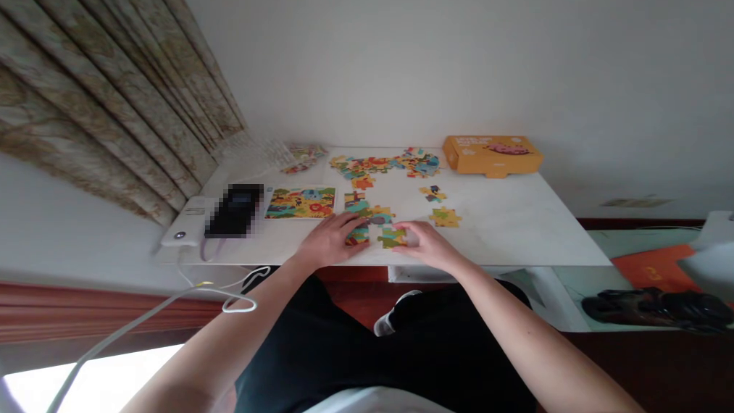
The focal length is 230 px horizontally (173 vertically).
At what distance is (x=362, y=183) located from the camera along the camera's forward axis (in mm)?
588

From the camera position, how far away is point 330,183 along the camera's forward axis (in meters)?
0.585

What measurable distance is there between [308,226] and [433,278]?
576mm

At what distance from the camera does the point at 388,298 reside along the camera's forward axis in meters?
1.141

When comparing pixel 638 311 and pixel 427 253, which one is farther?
pixel 638 311

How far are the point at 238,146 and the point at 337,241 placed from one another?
1.300 feet

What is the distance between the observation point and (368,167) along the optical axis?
62.1cm

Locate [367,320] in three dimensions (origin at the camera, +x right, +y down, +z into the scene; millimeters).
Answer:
(0, 668, 1093)

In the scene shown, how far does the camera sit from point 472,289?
38.7 centimetres

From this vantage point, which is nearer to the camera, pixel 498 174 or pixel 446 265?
pixel 446 265

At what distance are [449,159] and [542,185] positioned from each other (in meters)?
0.258

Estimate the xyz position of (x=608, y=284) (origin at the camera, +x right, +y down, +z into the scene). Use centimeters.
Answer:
(70.4, 29.8, 71.2)

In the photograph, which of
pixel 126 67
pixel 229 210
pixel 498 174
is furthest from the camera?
pixel 498 174

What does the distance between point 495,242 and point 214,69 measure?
771 millimetres

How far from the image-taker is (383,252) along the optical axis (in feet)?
1.535

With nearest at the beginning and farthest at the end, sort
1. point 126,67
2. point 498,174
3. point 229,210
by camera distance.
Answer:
point 126,67 < point 229,210 < point 498,174

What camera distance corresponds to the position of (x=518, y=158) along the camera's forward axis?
60.2 centimetres

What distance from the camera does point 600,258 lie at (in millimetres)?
487

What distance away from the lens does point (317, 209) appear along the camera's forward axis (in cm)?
52.9

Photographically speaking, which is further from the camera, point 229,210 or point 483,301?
point 229,210

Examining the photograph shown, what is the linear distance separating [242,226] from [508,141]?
0.758 meters

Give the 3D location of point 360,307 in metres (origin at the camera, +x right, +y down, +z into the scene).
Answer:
(-0.032, 0.609, 1.113)

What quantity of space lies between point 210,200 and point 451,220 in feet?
1.823
